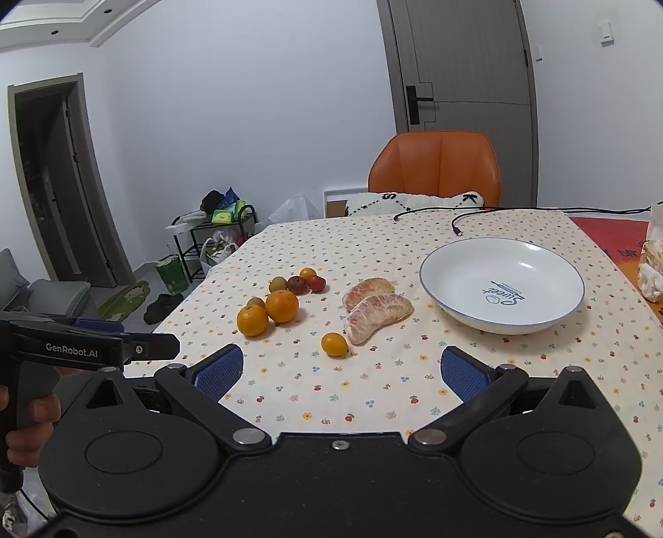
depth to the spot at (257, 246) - 63.1 cm
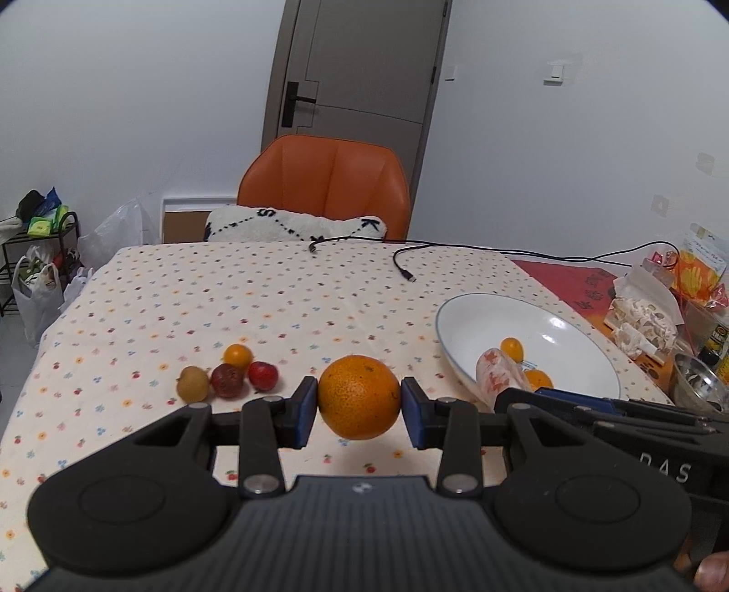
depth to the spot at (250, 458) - 7.0 cm
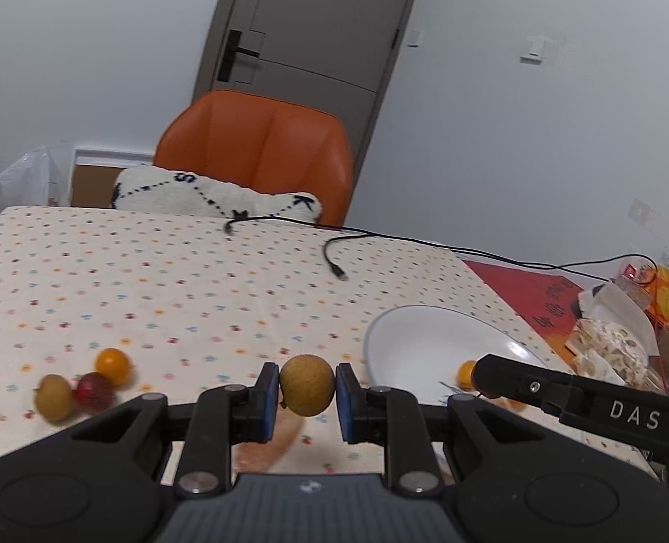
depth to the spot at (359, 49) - 157.3 cm
